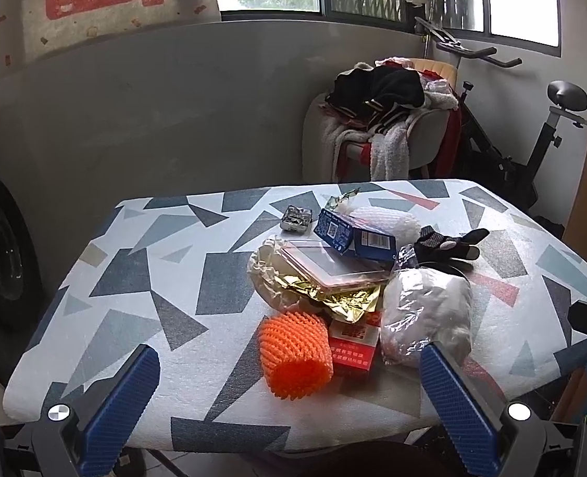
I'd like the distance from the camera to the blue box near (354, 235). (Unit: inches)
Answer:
16 inches
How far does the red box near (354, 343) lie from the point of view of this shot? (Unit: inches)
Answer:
13 inches
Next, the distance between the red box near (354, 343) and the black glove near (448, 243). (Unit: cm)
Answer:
22 centimetres
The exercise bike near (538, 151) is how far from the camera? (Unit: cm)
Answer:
107 centimetres
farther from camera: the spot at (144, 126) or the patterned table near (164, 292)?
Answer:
the spot at (144, 126)
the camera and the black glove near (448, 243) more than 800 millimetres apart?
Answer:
no
